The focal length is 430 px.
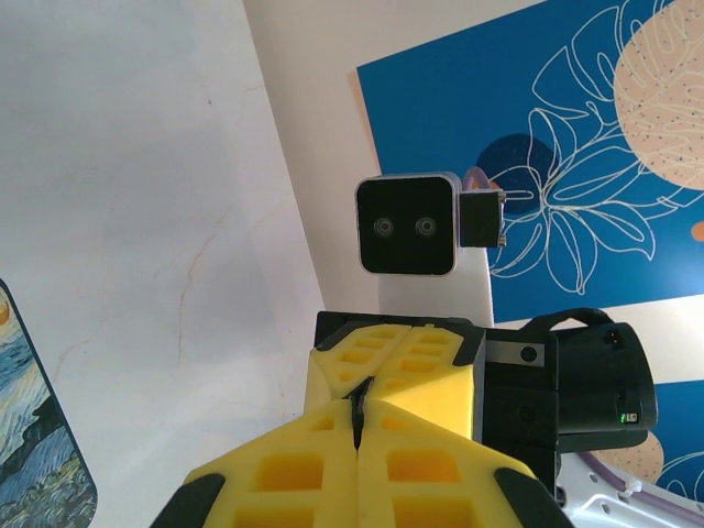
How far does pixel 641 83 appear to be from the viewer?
1.760 ft

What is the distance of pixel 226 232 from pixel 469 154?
357mm

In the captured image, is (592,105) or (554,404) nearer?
(554,404)

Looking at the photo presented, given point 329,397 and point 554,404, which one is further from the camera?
point 554,404

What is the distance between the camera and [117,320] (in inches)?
12.56

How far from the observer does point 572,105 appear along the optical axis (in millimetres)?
564

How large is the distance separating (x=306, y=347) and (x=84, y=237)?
13.34 inches

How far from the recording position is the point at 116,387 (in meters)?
0.308

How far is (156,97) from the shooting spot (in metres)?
0.404

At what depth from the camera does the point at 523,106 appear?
58.1 centimetres

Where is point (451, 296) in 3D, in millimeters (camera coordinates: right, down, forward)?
(44, 15, 194)

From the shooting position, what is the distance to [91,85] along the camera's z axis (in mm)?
336

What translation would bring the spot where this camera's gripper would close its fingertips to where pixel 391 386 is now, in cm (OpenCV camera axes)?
(0.8, -0.4, 1.6)

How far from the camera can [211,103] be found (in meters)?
0.487

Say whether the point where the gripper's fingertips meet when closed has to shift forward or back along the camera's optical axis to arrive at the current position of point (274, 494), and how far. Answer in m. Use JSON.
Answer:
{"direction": "back", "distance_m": 0.035}

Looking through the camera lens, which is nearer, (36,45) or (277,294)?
(36,45)

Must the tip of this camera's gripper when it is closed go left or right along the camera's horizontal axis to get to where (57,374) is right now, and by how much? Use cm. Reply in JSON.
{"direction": "left", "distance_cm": 18.8}

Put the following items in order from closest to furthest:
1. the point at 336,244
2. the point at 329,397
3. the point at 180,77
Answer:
the point at 329,397
the point at 180,77
the point at 336,244

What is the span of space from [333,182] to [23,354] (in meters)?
0.528

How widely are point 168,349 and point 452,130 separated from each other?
46.8cm

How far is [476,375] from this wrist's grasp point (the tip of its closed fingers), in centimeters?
4.9

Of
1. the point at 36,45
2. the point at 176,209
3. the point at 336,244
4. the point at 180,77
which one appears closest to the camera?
the point at 36,45

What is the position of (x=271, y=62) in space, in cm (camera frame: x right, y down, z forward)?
(-12.4, -30.6, 65.5)

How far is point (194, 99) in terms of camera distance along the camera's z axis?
0.458 meters

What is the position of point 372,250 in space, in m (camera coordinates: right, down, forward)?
(0.009, -0.006, 0.189)

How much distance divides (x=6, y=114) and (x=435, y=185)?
277 millimetres

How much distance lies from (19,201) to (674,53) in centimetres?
68.7
